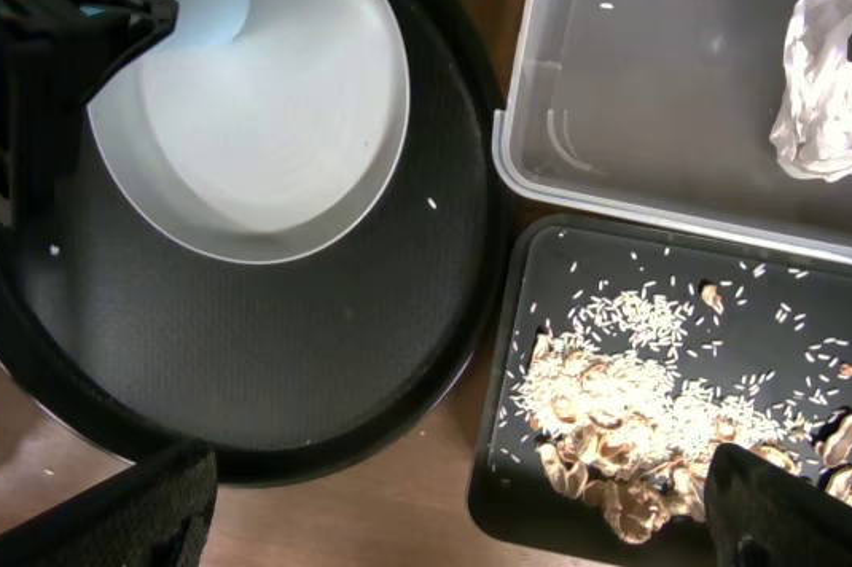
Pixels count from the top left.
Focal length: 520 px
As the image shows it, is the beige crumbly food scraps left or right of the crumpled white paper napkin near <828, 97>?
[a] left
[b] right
[a] left
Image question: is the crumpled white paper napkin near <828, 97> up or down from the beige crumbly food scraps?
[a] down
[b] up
[b] up
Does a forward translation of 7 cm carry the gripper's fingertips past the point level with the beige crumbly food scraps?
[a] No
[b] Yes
[a] No
